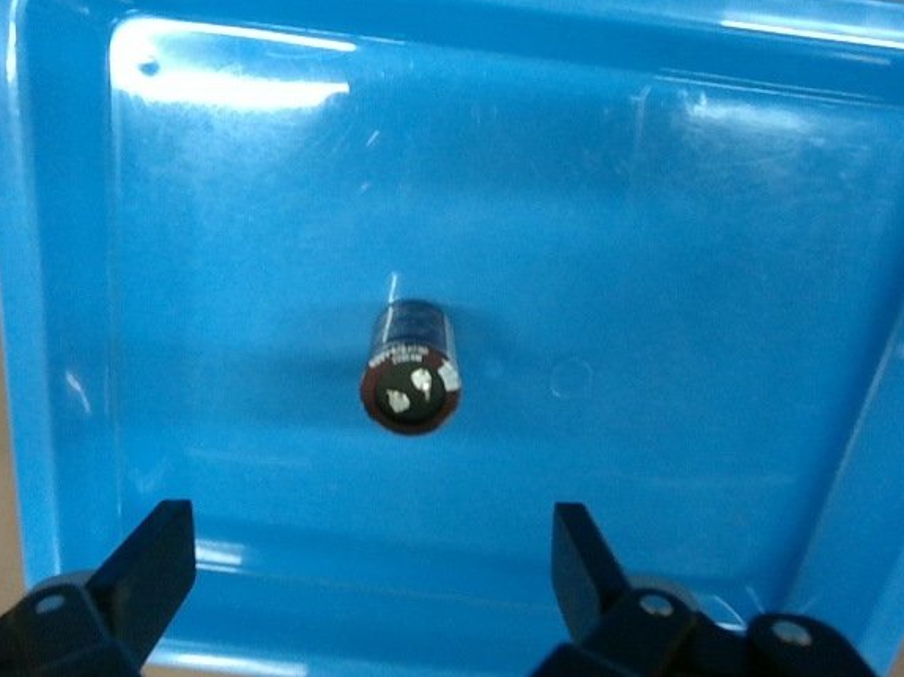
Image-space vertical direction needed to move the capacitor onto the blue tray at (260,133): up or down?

Up.

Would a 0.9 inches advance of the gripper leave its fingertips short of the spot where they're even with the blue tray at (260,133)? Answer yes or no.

Yes.

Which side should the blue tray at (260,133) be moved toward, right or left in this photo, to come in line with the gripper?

Right.

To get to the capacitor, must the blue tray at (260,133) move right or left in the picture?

Right.

